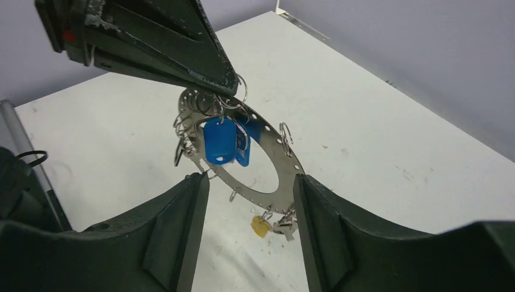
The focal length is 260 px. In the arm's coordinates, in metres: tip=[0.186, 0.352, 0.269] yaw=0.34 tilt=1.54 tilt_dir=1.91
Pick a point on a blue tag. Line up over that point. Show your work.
Blue tag: pixel (218, 132)
Where the gripper would land: (241, 279)
Error right in the image ≈ -0.020 m
Error up in the image ≈ 0.027 m
Image right, in the arm's axes = (cos(yaw), sin(yaw)) = (cos(0.34), sin(0.34)) = (0.943, 0.333)
Image up, in the arm's axes = (-sin(yaw), cos(yaw)) = (-0.333, 0.943)
Move = error right · image right + error up · image up = -0.020 · (0.943, 0.333) + 0.027 · (-0.333, 0.943) = (-0.028, 0.019) m
Goal = tip + move = (0.186, 0.352) + (-0.028, 0.019) = (0.158, 0.371) m
Length of the move = √((-0.028)² + 0.019²) = 0.034 m
Lined up before moving (within 0.02 m)? 0.034 ≥ 0.02, so no
